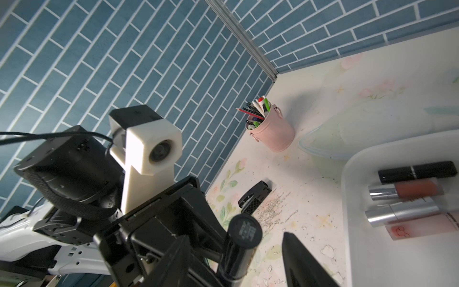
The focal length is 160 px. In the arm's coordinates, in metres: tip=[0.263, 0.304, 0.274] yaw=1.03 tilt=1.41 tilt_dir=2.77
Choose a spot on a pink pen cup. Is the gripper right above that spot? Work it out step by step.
Pink pen cup: at (275, 132)
Spot straight below the gripper: (247, 247)
Offset right in the picture ≈ -0.029 m (as if seen from straight overhead; perspective puts the point's pixel right of the landing spot)
Offset up in the picture ≈ 0.330 m
Picture right, in the arm's axes = (cos(yaw), sin(yaw)) = (cos(1.03), sin(1.03)) = (0.515, 0.857)
Picture up, in the arm's axes = (-sin(yaw), cos(yaw)) = (-0.857, 0.515)
Move = offset right × picture right + offset up × picture up = -0.029 × (0.515, 0.857) + 0.330 × (-0.857, 0.515) = (-0.298, 0.145) m
Goal = tip + move = (0.263, 0.304) + (-0.298, 0.145) = (-0.035, 0.449) m
Distance to move = √((-0.298)² + 0.145²) = 0.331 m
Lined up (within 0.02 m)? 0.331 ≥ 0.02, so no
